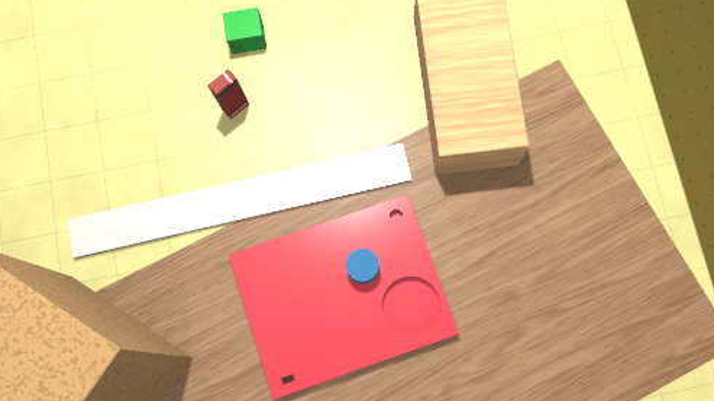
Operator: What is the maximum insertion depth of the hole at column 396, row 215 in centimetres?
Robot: 0.7
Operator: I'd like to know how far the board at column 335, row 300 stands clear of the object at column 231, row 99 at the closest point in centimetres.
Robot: 11.6
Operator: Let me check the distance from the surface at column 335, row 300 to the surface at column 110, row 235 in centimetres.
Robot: 19.8
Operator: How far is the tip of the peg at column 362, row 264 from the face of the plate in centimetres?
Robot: 1.5
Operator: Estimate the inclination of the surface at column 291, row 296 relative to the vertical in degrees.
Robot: 90
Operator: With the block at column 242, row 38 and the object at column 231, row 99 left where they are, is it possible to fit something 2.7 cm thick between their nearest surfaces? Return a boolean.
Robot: True
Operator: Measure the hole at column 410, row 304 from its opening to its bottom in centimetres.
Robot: 0.7
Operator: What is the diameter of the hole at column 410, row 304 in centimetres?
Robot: 4.7
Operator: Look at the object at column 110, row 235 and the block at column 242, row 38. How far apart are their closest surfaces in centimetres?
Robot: 11.6
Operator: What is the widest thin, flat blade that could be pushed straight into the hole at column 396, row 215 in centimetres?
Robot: 1.1
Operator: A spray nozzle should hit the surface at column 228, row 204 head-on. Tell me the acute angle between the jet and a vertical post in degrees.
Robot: 0
